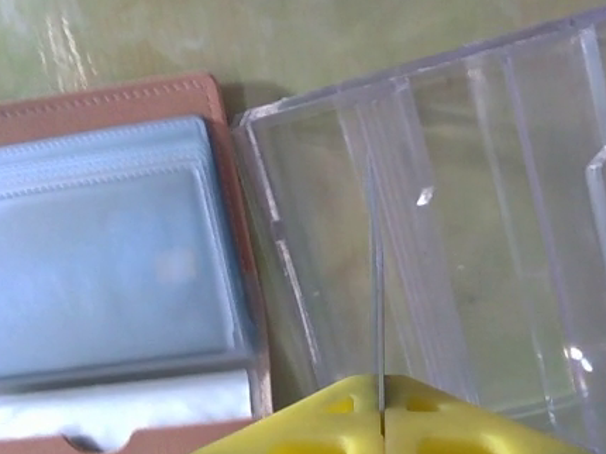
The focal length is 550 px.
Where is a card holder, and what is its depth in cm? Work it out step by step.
Location: (78, 258)
Opposite edges: (56, 138), (90, 381)
Span in pixels = sqrt((90 - 56)^2 + (381 - 138)^2) = 245 px
Actual span ≈ 7.1 cm
Depth = focal length * actual span / span in pixels = 550 * 7.1 / 245 = 15.9 cm
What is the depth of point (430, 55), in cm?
15.1
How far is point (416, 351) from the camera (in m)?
0.164
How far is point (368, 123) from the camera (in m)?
0.155
